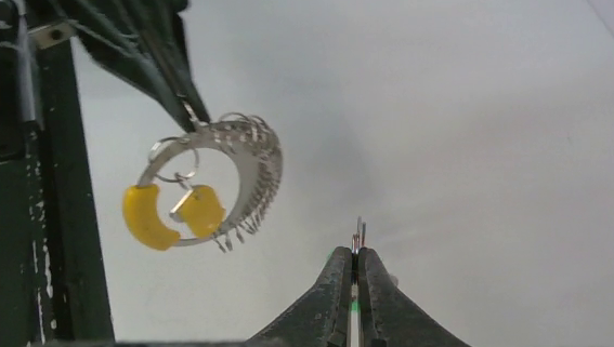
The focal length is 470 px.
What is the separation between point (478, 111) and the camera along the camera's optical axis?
1.792 feet

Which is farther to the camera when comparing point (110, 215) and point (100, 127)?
point (100, 127)

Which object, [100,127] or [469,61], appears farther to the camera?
[469,61]

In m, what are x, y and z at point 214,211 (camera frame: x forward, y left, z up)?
(0.260, 0.049, -0.021)

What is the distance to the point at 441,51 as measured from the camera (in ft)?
1.941

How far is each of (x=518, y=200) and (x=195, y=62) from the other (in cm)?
38.9

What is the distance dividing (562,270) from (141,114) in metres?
0.462

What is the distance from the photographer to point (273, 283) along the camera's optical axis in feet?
1.376

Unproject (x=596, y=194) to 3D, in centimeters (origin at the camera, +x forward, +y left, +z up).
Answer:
(49.9, -33.2, -2.3)

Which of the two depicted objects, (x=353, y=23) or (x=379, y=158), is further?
(x=353, y=23)

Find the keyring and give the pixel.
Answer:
[264, 174]

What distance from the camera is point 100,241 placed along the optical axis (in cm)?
43.2

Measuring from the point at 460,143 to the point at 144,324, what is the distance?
1.217 ft

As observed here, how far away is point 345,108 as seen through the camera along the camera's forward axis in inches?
20.86

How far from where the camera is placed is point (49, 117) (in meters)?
0.498

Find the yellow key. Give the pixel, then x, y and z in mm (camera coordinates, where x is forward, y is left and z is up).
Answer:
(204, 210), at (256, 54, -20)

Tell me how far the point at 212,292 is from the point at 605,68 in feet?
1.921

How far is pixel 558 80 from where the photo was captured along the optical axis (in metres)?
0.586

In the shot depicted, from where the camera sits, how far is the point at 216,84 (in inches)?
20.90
